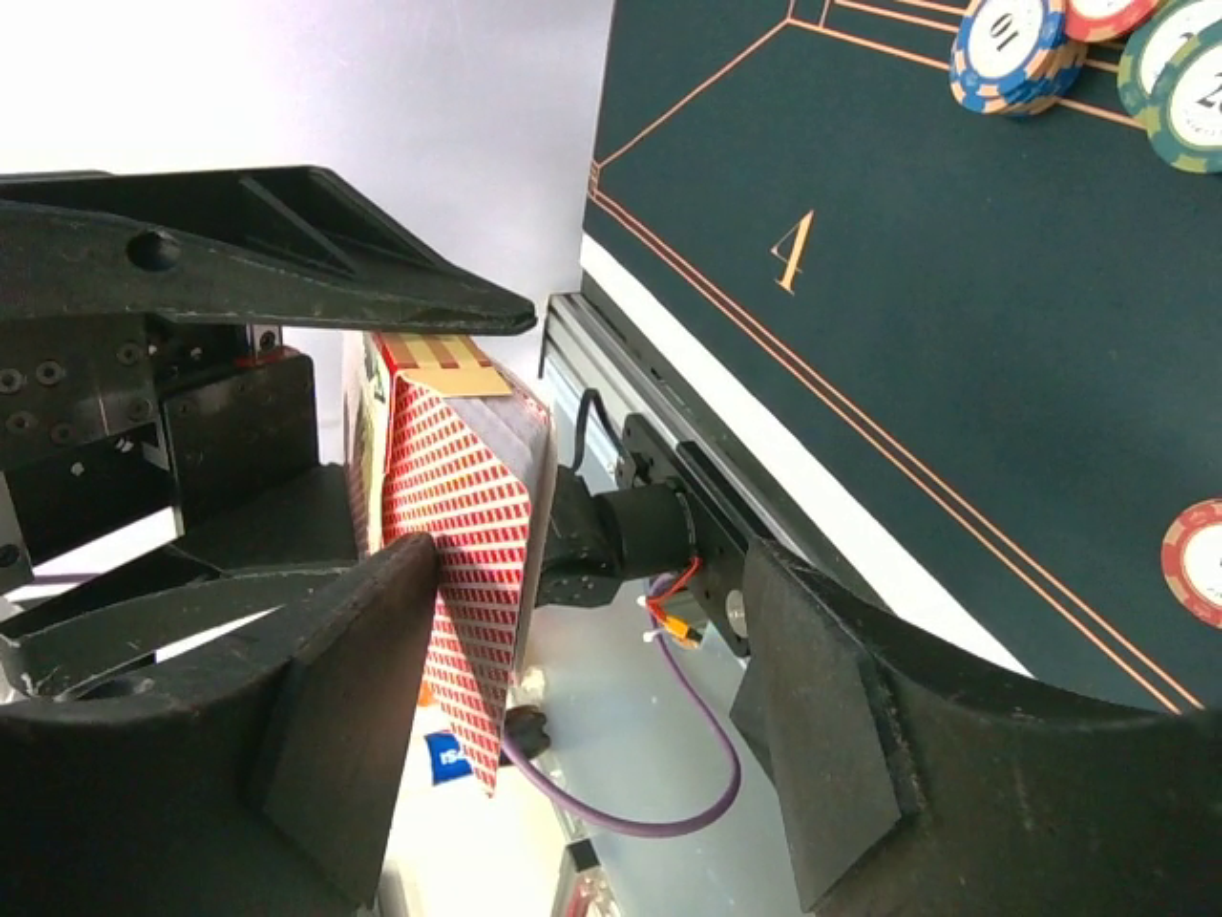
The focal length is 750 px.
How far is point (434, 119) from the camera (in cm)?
57.9
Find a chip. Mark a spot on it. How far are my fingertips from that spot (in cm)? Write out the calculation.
Where the fingertips would meet: at (592, 550), depth: about 14.9 cm
Chip: at (1180, 119), depth: about 21.1 cm
Forward = object depth - fingertip depth = 21.1 - 14.9 = 6.2 cm
Right of the fingertips: about 16.6 cm
Down from the fingertips: about -11.4 cm
Total distance = sqrt(forward^2 + right^2 + down^2) = sqrt(6.2^2 + 16.6^2 + (-11.4)^2) = 21.1 cm
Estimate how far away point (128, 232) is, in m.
0.146
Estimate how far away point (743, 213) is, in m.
0.437
